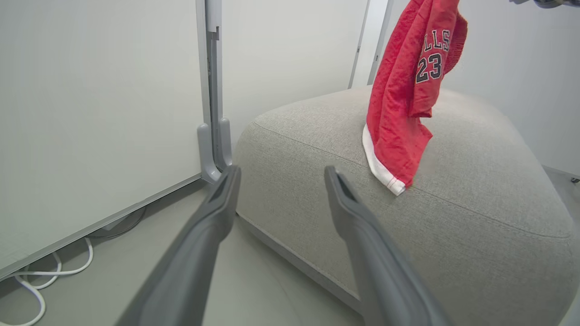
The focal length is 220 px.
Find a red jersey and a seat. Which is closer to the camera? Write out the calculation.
Red jersey: at (398, 112), depth ≈ 30.6 cm
Seat: at (453, 217), depth ≈ 25.8 cm
Compare the depths: 25.8 < 30.6
Closer to the camera: seat
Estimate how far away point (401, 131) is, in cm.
30.1
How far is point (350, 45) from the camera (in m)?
1.267
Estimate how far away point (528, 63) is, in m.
0.880
